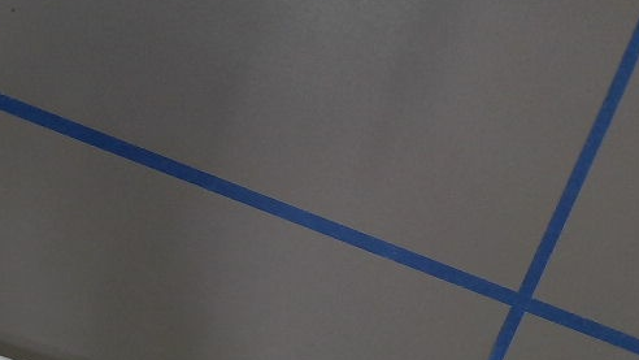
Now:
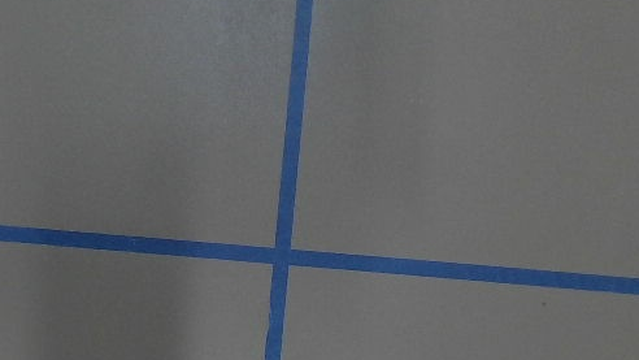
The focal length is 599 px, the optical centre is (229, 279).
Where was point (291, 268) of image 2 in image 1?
[526, 314]
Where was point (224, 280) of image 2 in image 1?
[463, 307]
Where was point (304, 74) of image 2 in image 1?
[600, 142]
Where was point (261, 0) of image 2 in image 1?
[585, 58]
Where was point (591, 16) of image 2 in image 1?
out of view
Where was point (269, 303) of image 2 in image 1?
[496, 339]
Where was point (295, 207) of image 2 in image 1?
[548, 261]
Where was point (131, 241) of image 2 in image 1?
[392, 249]
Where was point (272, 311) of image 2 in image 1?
[496, 347]
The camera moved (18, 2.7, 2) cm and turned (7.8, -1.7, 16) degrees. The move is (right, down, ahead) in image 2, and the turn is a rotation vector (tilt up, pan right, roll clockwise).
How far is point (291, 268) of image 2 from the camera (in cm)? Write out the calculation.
Match in image 1: (526, 314)
Lens distortion: small
Without the rotation = (526, 314) rotated by (-7.8, 1.7, -16) degrees = (560, 309)
Disparity in x = 560 - 291 = 269 px
Pixels from centre = 560 - 229 = 331 px
Depth = (focal length * move right - pixels from centre * move ahead) / disparity = (599 * 18 - 331 * 2) / 269 = (10782 - 662) / 269 = 10120 / 269 = 37.6 cm
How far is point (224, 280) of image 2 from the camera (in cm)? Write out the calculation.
Match in image 1: (463, 307)
Lens distortion: small
Without the rotation = (463, 307) rotated by (-7.8, 1.7, -16) degrees = (496, 319)
Disparity in x = 496 - 224 = 272 px
Pixels from centre = 496 - 229 = 267 px
Depth = (focal length * move right - pixels from centre * move ahead) / disparity = (599 * 18 - 267 * 2) / 272 = (10782 - 534) / 272 = 10248 / 272 = 37.7 cm
